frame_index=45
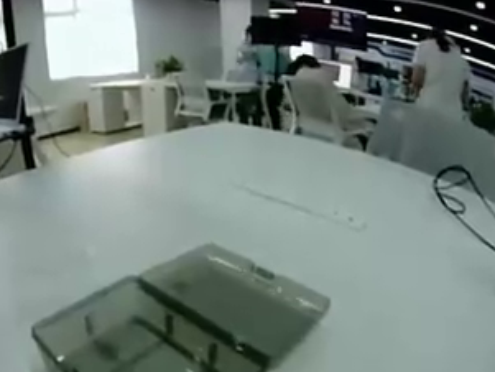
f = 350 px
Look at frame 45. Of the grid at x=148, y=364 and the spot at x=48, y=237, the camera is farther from the spot at x=48, y=237.
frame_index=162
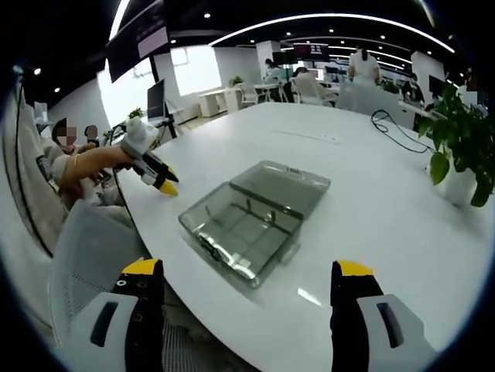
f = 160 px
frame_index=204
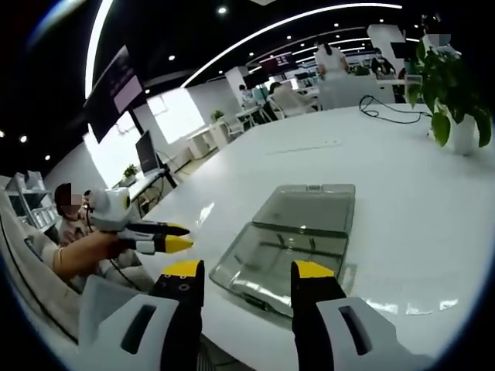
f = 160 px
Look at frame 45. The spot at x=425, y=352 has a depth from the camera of thirty-one centimetres.
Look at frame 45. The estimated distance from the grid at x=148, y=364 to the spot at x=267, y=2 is six hundred fifty-two centimetres.
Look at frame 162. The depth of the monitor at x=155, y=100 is seventy-six centimetres.
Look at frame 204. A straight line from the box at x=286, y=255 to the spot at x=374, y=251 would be thirteen centimetres long.
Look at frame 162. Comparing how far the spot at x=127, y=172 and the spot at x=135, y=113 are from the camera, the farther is the spot at x=135, y=113.
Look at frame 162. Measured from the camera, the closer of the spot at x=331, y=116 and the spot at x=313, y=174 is the spot at x=313, y=174.
